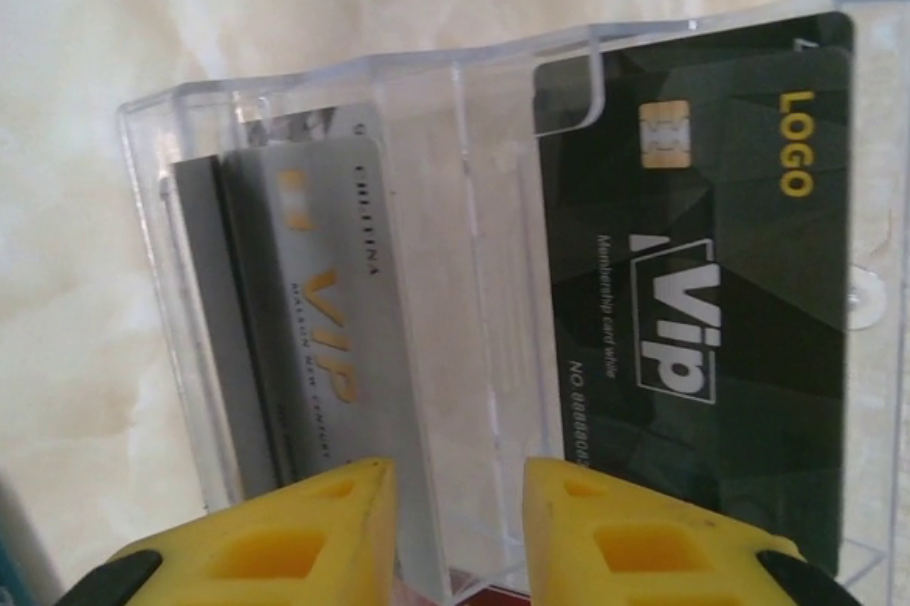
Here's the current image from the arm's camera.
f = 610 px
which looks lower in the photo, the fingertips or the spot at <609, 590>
The spot at <609, 590>
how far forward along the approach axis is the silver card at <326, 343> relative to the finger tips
0.9 inches
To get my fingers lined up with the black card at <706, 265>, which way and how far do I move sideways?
Right: 1.6 inches
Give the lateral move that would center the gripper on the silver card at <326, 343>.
Left: 0.9 inches
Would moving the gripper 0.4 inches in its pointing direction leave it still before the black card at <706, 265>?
Yes
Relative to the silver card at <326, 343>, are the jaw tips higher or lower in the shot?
Lower
